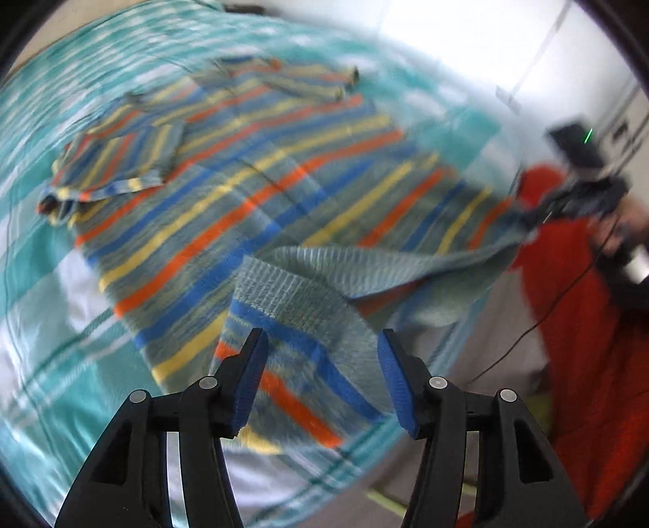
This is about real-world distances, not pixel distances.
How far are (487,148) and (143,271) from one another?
0.549 meters

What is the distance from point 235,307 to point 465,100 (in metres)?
0.680

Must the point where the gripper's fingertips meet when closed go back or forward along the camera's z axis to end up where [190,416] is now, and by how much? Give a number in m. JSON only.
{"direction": "back", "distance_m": 0.074}

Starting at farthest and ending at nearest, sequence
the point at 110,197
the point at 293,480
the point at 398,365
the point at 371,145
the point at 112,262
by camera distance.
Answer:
the point at 371,145 > the point at 110,197 > the point at 112,262 > the point at 293,480 > the point at 398,365

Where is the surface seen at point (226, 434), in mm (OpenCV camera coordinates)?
(-29, 51, 61)

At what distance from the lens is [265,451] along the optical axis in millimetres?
114

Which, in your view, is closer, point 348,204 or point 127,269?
point 127,269

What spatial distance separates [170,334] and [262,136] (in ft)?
0.684

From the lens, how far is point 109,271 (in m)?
0.142

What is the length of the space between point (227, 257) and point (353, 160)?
6.49 inches

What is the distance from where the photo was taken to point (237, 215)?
0.617 feet

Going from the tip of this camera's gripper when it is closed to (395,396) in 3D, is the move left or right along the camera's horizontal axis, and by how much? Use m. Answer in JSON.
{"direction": "right", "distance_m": 0.029}

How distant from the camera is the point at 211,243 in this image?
173mm

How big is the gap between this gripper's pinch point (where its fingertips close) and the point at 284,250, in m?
0.062

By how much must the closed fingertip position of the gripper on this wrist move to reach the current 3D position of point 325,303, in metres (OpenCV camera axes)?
(0.003, -0.014, 0.020)

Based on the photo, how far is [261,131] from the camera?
9.28 inches

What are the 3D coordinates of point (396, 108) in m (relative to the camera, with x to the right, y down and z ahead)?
(0.127, -0.270, 0.344)

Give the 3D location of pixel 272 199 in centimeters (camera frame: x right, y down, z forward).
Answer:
(-4.0, -5.8, 20.1)

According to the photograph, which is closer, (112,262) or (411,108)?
(112,262)

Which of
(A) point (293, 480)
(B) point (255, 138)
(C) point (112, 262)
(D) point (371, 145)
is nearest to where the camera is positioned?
(A) point (293, 480)

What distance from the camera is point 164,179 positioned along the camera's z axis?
0.187 m

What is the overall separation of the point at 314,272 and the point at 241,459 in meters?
0.128

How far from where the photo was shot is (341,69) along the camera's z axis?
1.247 ft

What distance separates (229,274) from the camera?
166mm

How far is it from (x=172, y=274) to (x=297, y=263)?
0.091m

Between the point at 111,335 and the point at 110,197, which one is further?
the point at 110,197

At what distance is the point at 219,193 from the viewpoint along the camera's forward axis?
0.192 m
